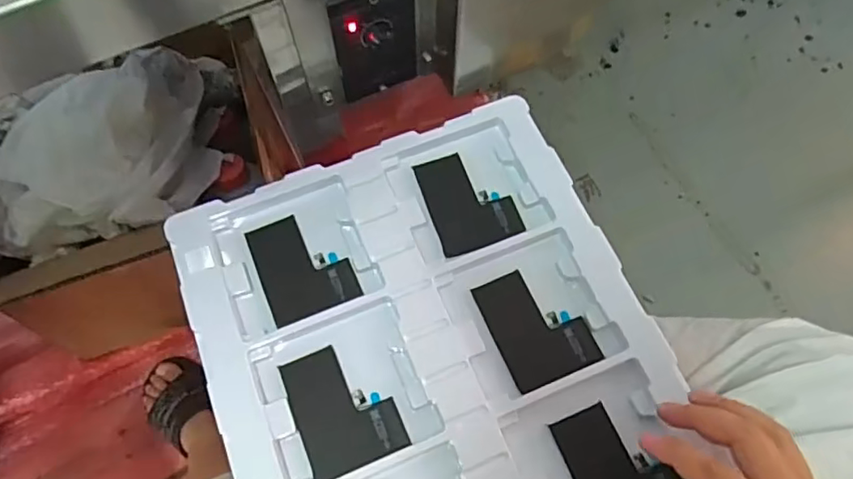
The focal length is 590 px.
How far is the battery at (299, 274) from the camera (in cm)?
40.7
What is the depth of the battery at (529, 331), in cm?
39.3
